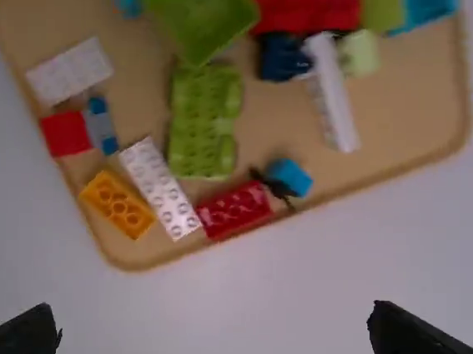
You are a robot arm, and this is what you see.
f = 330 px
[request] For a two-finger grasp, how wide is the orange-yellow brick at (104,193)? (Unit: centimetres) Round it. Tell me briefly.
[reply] The orange-yellow brick at (104,193) has a width of 3 centimetres.
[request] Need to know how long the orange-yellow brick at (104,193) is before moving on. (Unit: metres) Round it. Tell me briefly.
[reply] The physical length of the orange-yellow brick at (104,193) comes to roughly 0.06 metres.
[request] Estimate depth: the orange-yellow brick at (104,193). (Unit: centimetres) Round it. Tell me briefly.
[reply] From the viewpoint of this photo, the orange-yellow brick at (104,193) is 28 centimetres away.
